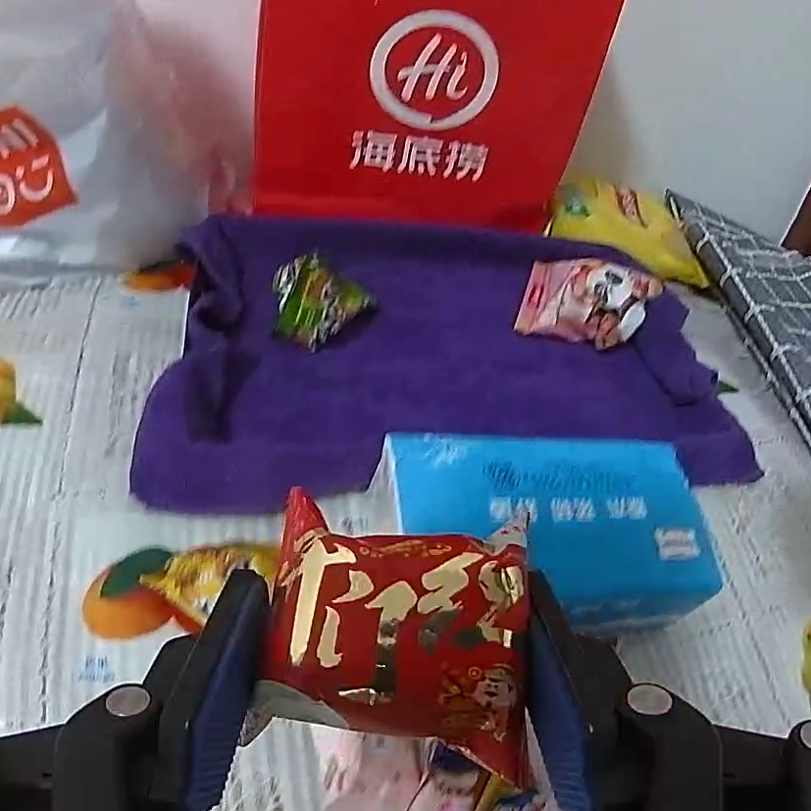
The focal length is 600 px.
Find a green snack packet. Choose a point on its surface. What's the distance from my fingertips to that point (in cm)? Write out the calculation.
Where the fingertips would meet: pixel (384, 589), depth: about 13.1 cm
Green snack packet: pixel (319, 299), depth: about 34.0 cm
Ahead = object depth - fingertip depth = 34.0 - 13.1 = 20.9 cm
Right of the fingertips: about -3.8 cm
Down from the fingertips: about -11.1 cm
Straight-line distance = sqrt(ahead^2 + right^2 + down^2) = sqrt(20.9^2 + (-3.8)^2 + (-11.1)^2) = 24.0 cm
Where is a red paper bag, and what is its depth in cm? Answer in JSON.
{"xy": [425, 76], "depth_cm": 34.0}
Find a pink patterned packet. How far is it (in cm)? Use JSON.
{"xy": [582, 299], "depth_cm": 39.3}
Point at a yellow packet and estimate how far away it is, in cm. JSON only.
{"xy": [199, 575], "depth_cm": 26.8}
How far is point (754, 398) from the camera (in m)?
0.42
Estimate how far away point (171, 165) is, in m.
0.35
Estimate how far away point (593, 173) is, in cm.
54.7
